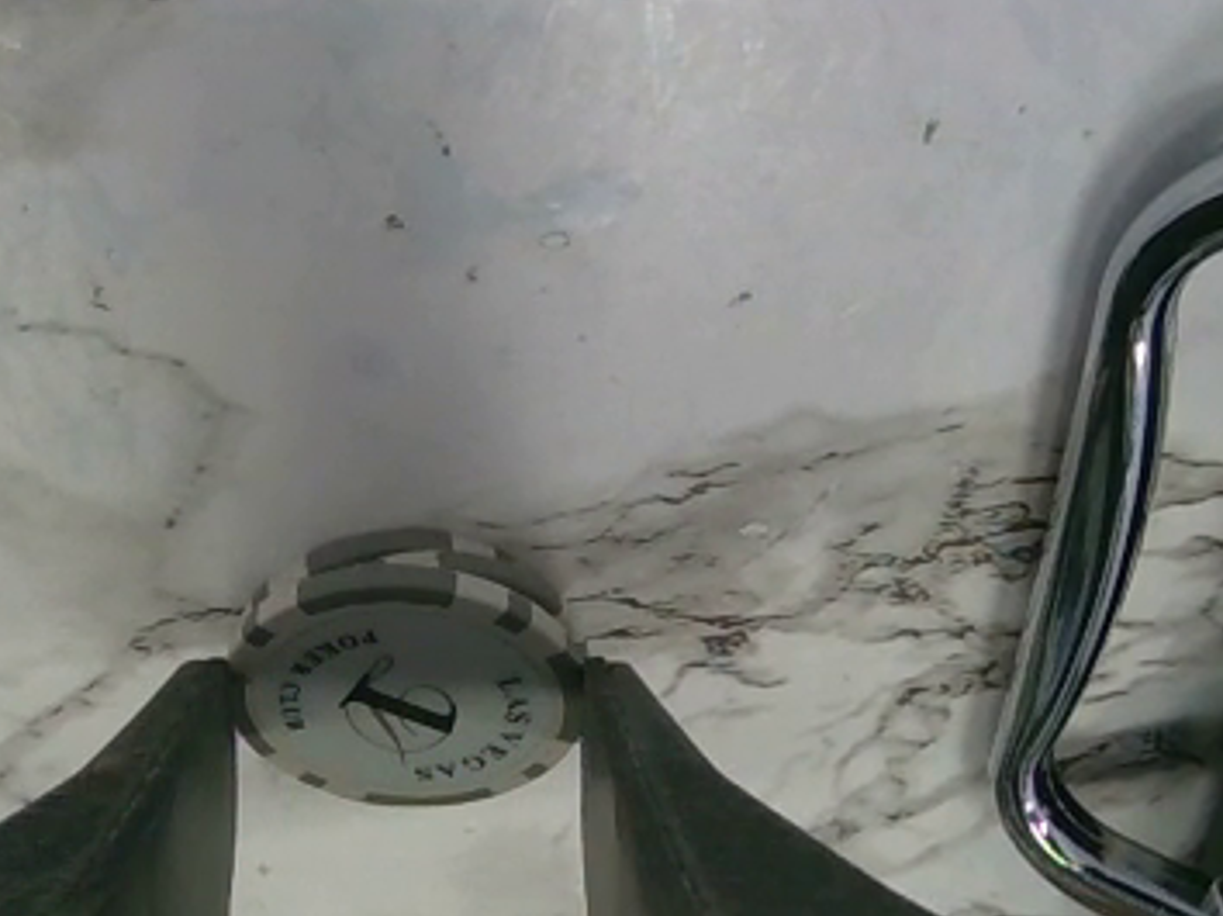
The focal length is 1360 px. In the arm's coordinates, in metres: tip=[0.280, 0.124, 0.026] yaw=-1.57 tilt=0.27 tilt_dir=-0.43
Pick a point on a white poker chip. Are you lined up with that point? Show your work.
White poker chip: at (405, 679)
Spot straight below the gripper: (416, 694)
Offset right in the picture ≈ -0.002 m
Offset up in the picture ≈ 0.002 m
Picture right, in the arm's axes = (cos(yaw), sin(yaw)) = (cos(-1.57), sin(-1.57)) = (0.001, -1.000)
Picture up, in the arm's axes = (-sin(yaw), cos(yaw)) = (1.000, 0.001)
Move = offset right × picture right + offset up × picture up = -0.002 × (0.001, -1.000) + 0.002 × (1.000, 0.001) = (0.002, 0.002) m
Goal = tip + move = (0.280, 0.124) + (0.002, 0.002) = (0.282, 0.126) m
Distance to move = √(0.002² + 0.002²) = 0.003 m
Lined up (within 0.02 m)? 0.003 < 0.02, so yes
